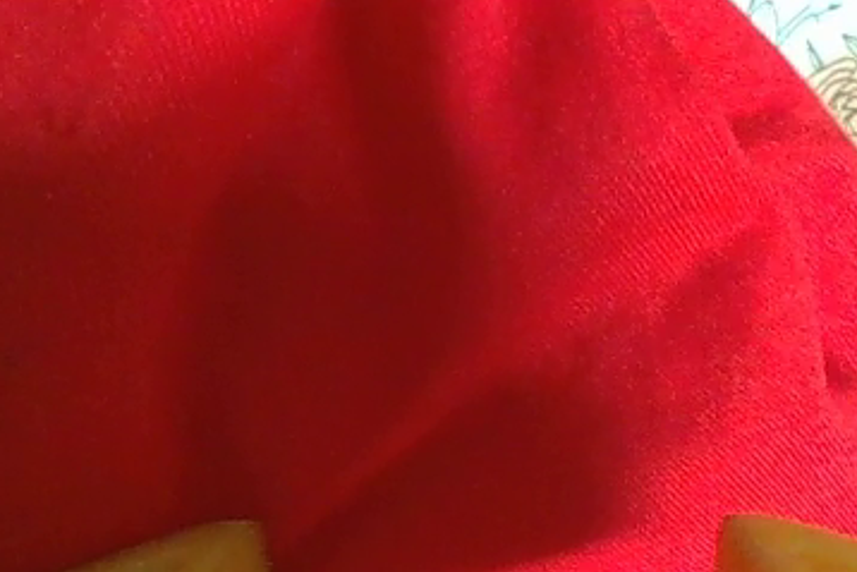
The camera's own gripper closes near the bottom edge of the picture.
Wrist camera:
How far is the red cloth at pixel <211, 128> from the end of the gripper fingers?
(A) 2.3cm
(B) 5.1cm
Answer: B
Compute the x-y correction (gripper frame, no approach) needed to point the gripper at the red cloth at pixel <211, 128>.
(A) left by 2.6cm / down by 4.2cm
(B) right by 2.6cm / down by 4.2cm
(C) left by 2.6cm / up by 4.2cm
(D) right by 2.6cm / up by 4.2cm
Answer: C
